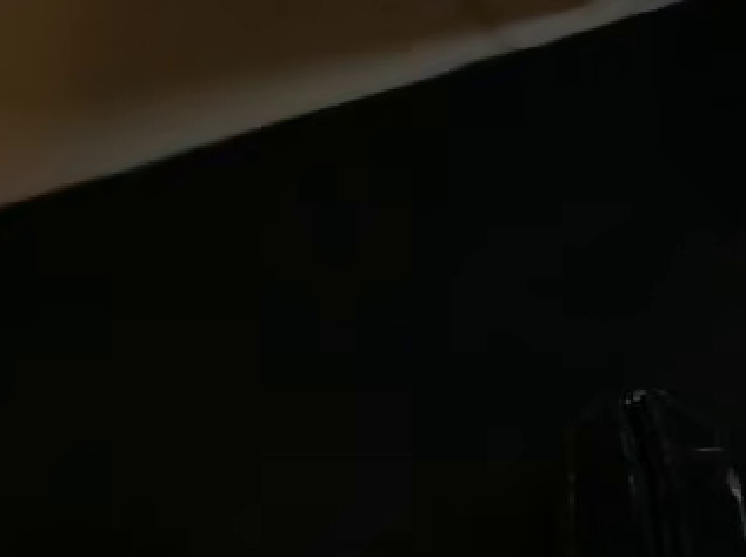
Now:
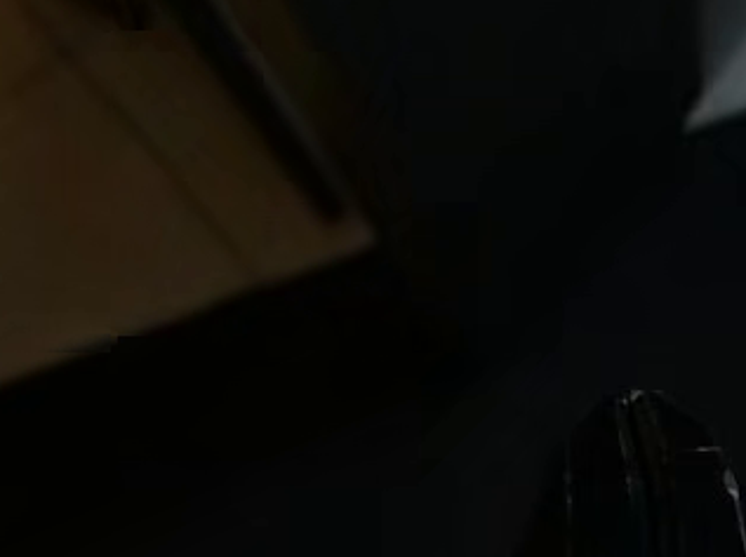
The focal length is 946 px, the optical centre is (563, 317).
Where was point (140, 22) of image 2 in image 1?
out of view
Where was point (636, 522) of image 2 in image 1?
on the gripper
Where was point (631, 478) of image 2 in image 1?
on the gripper
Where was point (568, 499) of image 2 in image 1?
on the gripper
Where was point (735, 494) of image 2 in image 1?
on the gripper
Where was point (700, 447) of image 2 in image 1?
on the gripper
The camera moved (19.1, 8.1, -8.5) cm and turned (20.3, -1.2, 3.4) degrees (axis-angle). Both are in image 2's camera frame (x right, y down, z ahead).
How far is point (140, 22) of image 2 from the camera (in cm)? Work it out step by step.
Match in image 1: out of view, so can't triangulate
Estimated depth: about 82.9 cm
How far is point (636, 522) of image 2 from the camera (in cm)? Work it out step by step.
Match in image 1: it moves with the camera, so can't triangulate
Estimated depth: about 8.0 cm
